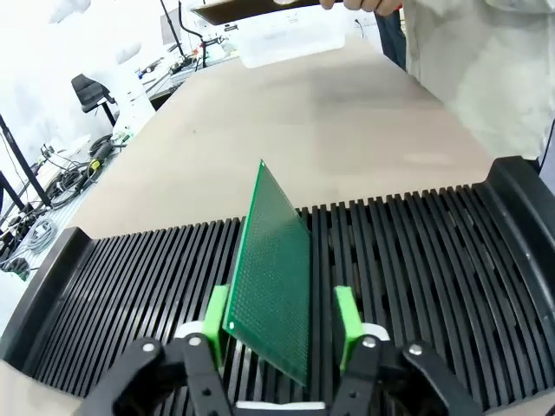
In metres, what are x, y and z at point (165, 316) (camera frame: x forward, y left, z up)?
(0.214, 0.084, -0.075)

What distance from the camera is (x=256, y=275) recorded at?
146mm

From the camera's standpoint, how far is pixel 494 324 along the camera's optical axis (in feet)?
0.485

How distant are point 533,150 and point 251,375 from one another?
48.8cm

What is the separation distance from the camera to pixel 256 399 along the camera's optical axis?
0.152 metres

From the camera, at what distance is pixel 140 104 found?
94.9 centimetres

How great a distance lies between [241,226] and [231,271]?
0.049 meters

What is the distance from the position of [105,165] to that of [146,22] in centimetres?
252.8

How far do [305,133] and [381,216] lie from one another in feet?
0.715

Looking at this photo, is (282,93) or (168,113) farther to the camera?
(168,113)

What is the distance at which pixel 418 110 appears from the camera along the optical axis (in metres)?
0.388

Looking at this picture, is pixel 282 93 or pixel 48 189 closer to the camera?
pixel 282 93

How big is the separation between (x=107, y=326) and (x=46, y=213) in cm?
90.5

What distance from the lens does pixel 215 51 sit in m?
1.852

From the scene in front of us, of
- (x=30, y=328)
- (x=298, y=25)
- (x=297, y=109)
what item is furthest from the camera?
(x=298, y=25)

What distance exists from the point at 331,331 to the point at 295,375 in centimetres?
4.0

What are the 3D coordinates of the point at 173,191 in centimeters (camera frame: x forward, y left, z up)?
(39.6, 13.8, 3.4)

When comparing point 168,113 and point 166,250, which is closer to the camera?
point 166,250

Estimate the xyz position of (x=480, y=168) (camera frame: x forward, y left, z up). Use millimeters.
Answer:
(266, -206, 49)

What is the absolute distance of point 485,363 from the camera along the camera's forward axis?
0.132m

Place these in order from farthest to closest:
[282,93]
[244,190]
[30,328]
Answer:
[282,93] → [244,190] → [30,328]

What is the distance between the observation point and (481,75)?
13.37 inches

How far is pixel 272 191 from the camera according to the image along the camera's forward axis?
0.664 ft
